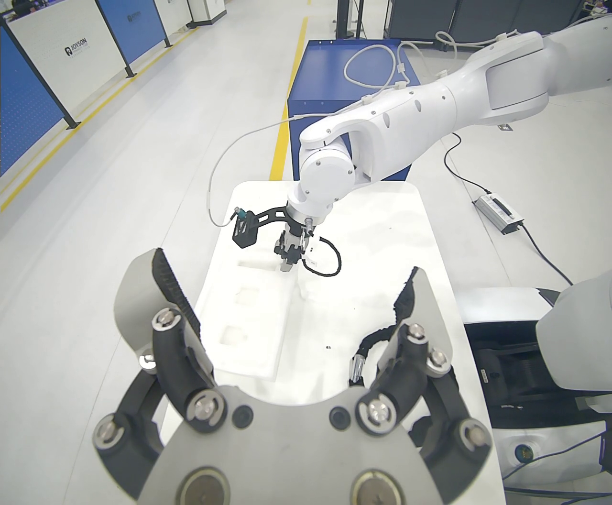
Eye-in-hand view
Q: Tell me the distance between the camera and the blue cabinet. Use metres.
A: 0.79m
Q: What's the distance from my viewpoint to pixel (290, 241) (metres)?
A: 0.43m
